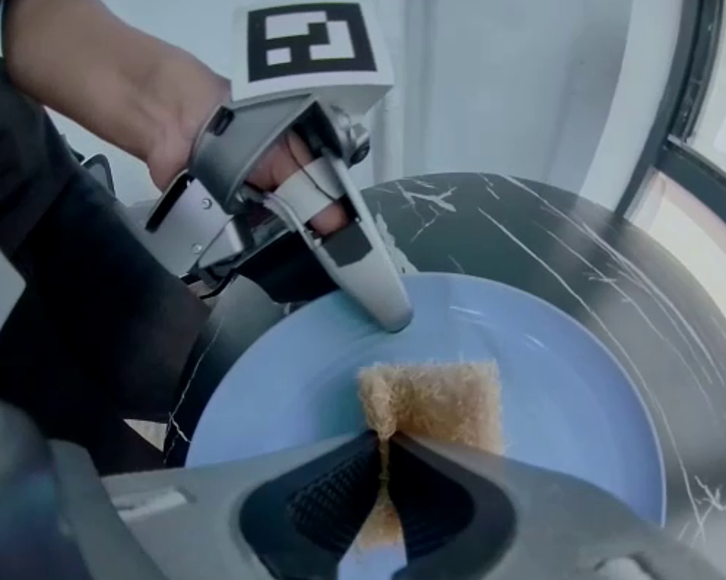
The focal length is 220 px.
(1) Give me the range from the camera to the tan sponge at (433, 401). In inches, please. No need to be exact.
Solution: 4 in
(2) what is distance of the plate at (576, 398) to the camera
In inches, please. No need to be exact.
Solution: 3 in
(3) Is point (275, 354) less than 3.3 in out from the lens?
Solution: no
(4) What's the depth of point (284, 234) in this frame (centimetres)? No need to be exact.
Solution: 13 cm
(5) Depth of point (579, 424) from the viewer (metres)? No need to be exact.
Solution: 0.08 m
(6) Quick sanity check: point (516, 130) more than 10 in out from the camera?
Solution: yes
